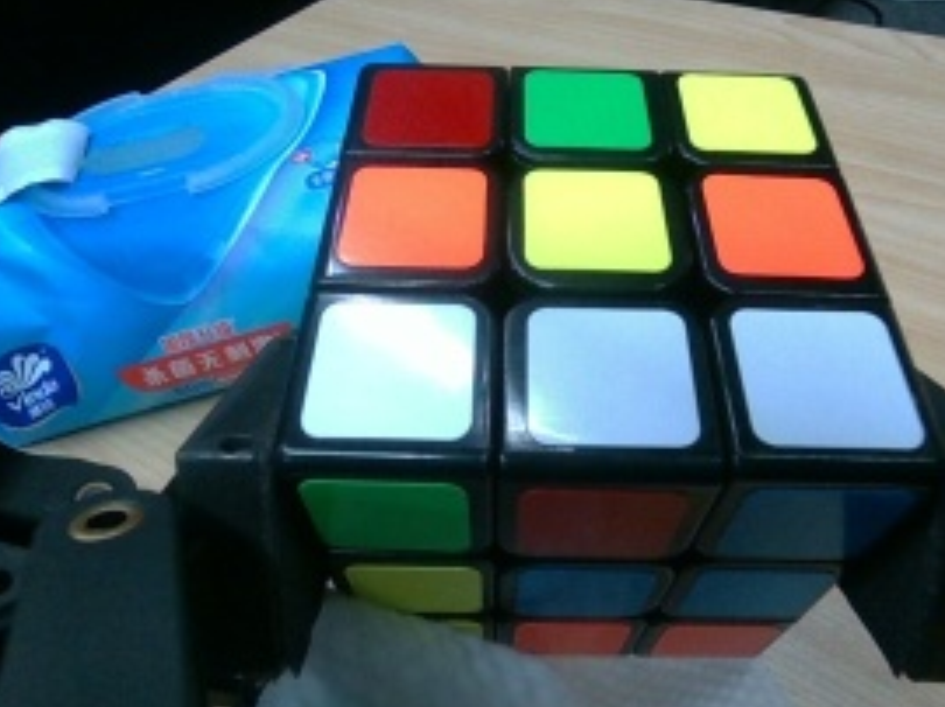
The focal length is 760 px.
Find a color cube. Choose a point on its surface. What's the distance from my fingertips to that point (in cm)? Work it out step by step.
Where the fingertips would meet: at (552, 386), depth ≈ 11.2 cm
Color cube: at (610, 435), depth ≈ 6.7 cm
Forward = object depth - fingertip depth = 6.7 - 11.2 = -4.5 cm
Right of the fingertips ≈ 0.2 cm
Down from the fingertips ≈ 0.2 cm
Straight-line distance = sqrt(forward^2 + right^2 + down^2) = sqrt((-4.5)^2 + 0.2^2 + 0.2^2) = 4.5 cm
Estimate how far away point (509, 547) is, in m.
0.078
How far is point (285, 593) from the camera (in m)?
0.073
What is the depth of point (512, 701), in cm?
8.6
